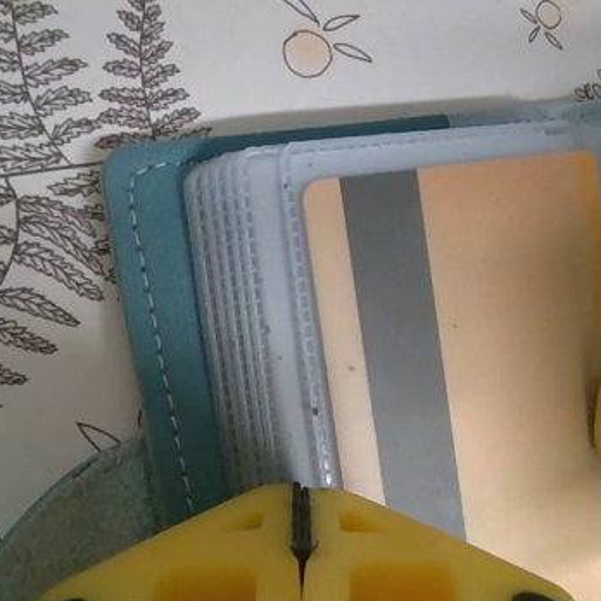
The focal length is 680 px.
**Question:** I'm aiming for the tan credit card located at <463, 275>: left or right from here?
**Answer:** right

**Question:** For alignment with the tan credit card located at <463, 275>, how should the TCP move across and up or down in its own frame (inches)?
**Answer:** right: 1.0 in and up: 1.1 in

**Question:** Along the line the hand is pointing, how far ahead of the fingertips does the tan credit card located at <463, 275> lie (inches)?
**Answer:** about 0.9 in

